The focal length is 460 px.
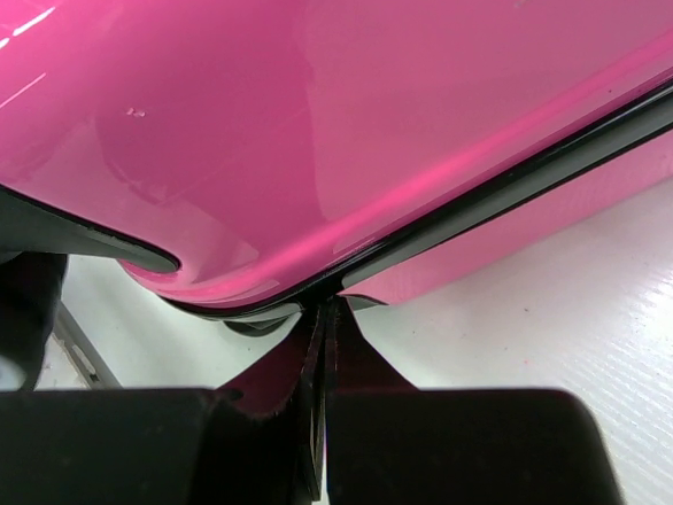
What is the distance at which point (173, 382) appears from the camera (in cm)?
30.8

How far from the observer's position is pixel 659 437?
0.588 ft

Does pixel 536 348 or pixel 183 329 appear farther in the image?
pixel 183 329

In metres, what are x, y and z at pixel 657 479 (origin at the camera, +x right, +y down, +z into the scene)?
(0.127, 0.090, 0.176)

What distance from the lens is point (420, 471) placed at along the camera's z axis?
30 millimetres

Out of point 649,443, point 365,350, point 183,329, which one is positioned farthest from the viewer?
point 183,329

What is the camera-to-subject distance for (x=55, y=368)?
37.5cm

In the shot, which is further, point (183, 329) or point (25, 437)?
point (183, 329)

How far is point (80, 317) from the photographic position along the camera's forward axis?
375 millimetres

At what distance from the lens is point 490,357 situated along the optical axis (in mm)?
218

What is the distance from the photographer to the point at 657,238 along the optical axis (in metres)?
0.198

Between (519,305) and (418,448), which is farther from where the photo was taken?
(519,305)

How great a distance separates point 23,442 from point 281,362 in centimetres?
6.1

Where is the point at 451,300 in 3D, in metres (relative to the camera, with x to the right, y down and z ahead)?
(0.060, 0.025, 0.235)

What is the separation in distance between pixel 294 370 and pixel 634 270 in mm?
181

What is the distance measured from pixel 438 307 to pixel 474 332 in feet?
0.075

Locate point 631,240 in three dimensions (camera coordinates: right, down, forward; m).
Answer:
(0.135, -0.005, 0.203)

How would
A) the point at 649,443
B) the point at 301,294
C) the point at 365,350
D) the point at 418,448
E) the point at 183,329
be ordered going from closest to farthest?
1. the point at 418,448
2. the point at 365,350
3. the point at 301,294
4. the point at 649,443
5. the point at 183,329

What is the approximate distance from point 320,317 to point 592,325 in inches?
5.63

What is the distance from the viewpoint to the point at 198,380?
11.73 inches

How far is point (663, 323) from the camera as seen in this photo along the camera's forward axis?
7.43 inches

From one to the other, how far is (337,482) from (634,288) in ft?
0.700
